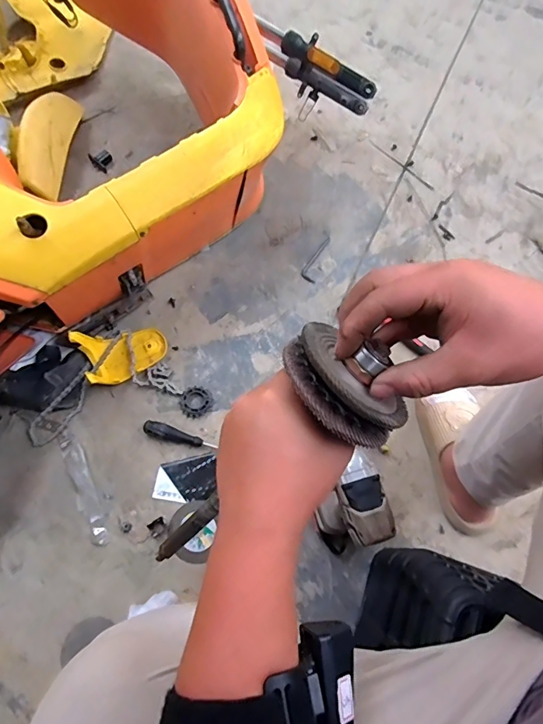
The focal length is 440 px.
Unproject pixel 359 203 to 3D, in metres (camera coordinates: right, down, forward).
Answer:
(0.211, -0.378, 1.058)

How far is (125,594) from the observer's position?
741mm

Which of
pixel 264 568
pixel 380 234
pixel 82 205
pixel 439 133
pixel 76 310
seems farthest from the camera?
pixel 439 133

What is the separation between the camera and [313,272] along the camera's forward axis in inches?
39.74

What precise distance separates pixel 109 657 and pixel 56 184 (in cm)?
101.1

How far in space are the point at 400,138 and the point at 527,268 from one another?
0.461m

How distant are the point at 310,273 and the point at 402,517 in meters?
0.546

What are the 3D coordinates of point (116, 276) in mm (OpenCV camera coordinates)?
(-288, -158, 823)

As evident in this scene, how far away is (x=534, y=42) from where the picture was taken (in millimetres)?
1289

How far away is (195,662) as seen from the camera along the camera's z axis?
25.7 cm

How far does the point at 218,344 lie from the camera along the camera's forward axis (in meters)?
0.932

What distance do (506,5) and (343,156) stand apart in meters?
0.817

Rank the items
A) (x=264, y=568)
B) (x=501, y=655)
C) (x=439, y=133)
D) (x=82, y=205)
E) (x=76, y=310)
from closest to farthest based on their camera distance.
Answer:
(x=264, y=568)
(x=501, y=655)
(x=82, y=205)
(x=76, y=310)
(x=439, y=133)

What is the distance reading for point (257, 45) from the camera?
846 mm

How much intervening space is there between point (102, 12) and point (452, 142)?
2.953 ft

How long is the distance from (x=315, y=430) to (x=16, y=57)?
1342 mm

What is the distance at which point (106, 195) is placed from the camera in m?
0.722

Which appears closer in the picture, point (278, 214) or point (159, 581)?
point (159, 581)

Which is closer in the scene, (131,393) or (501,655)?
(501,655)

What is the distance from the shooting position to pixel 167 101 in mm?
1217

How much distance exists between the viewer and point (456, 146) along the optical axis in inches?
45.18

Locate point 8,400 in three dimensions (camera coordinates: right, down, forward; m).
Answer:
(-0.500, 0.073, 0.844)

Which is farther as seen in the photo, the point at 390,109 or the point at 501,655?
the point at 390,109
